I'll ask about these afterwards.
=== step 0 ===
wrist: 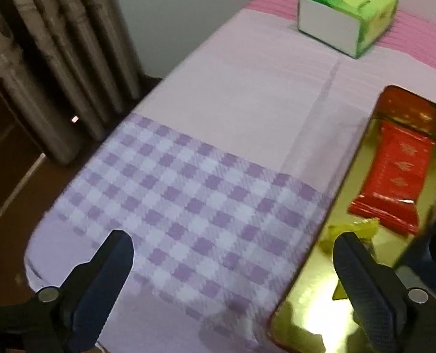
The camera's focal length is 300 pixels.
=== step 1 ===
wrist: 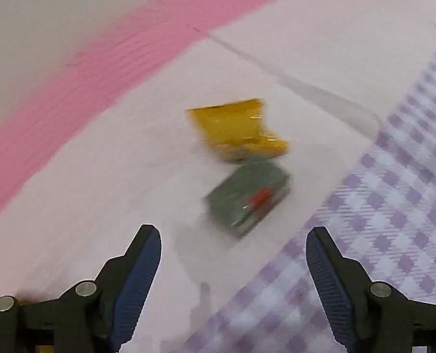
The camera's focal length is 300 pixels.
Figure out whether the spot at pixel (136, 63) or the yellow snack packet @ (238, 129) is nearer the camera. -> the yellow snack packet @ (238, 129)
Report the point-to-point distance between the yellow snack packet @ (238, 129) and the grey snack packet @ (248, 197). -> about 6 cm
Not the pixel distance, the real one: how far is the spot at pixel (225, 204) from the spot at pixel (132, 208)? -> about 9 cm
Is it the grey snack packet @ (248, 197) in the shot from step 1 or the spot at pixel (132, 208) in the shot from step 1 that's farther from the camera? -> the spot at pixel (132, 208) in the shot from step 1
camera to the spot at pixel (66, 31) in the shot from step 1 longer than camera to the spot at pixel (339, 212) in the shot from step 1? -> yep
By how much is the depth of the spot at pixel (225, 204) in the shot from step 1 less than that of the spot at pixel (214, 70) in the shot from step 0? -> 11 cm
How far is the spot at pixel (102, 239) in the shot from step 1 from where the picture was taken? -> about 25 cm
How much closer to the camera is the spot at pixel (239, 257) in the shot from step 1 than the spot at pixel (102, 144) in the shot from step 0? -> 77 cm
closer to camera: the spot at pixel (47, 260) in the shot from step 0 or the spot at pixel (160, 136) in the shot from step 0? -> the spot at pixel (47, 260) in the shot from step 0
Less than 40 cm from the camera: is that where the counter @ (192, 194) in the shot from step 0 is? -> yep
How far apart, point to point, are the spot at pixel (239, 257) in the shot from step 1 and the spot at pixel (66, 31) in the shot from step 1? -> about 39 cm
